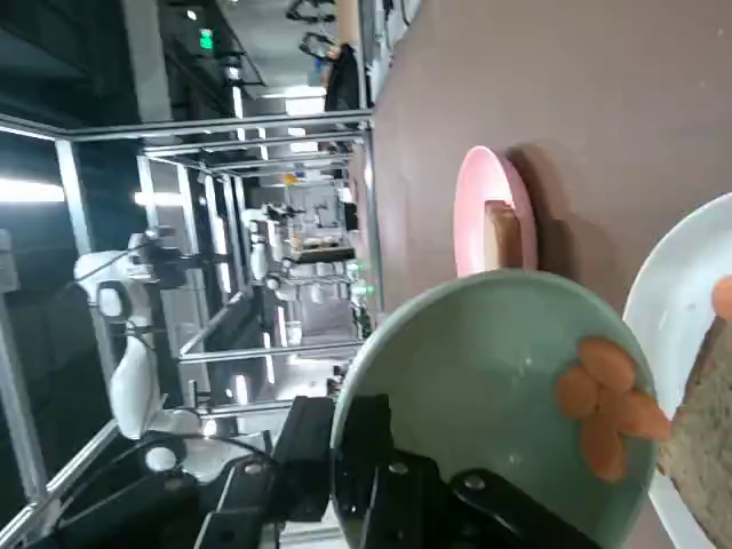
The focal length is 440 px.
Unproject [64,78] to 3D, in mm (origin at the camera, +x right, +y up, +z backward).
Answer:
(-2324, 1533, -3341)

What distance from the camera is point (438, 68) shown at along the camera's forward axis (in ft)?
2.148

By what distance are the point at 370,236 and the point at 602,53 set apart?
87.84 inches

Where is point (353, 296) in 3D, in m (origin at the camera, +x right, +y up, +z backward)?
(-0.128, -0.144, -3.647)

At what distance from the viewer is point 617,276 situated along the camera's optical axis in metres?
0.274

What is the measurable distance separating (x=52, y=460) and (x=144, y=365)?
9.106ft

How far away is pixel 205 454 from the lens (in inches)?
45.25

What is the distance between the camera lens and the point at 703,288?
199mm

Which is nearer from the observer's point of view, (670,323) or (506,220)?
(670,323)

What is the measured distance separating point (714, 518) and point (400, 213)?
1049 mm

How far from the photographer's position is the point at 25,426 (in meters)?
1.307

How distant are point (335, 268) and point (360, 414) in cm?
408.6

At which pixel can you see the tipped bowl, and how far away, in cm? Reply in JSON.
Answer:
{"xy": [480, 367], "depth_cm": 17.2}

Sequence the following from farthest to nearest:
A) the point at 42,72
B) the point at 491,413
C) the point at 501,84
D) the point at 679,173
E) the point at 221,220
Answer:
the point at 221,220, the point at 42,72, the point at 501,84, the point at 679,173, the point at 491,413

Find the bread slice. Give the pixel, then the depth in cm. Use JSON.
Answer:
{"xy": [711, 424], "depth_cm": 17.9}

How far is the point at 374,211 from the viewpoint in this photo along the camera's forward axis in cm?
225.4

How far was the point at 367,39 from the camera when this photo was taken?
60.99 inches

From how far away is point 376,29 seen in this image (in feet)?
4.211

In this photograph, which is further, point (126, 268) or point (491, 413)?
point (126, 268)
